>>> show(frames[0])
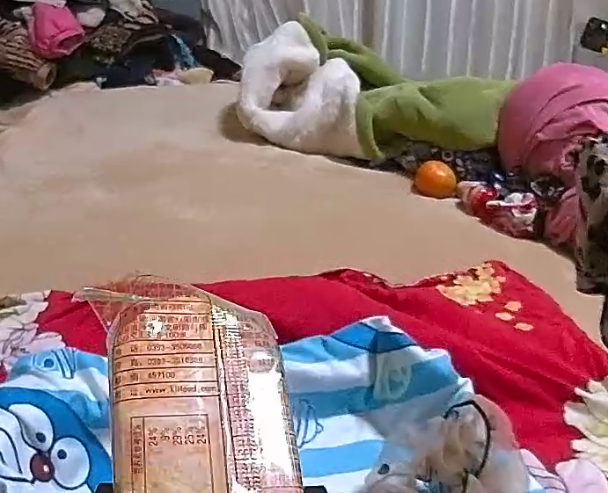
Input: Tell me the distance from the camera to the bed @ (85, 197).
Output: 0.723m
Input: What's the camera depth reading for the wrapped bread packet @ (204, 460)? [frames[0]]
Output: 0.097m
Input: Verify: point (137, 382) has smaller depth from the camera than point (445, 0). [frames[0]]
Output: yes
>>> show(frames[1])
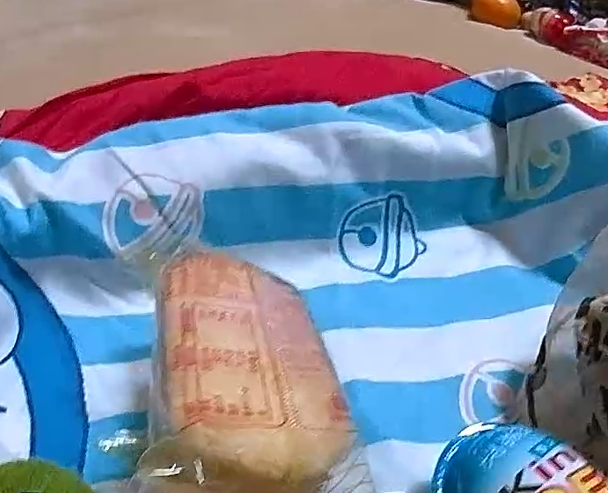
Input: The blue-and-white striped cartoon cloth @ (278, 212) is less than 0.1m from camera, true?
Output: no
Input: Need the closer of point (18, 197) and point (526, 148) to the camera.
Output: point (18, 197)
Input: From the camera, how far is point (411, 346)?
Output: 0.179m
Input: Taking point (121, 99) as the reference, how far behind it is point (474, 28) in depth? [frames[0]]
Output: 1.276m
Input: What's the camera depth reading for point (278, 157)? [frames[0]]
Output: 0.926m
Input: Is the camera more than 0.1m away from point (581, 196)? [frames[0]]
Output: yes
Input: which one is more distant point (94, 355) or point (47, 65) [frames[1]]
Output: point (47, 65)
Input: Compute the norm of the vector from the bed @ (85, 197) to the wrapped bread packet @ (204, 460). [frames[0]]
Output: 0.697m
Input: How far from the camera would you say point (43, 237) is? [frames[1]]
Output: 0.177m
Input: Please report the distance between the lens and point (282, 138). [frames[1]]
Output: 0.199m
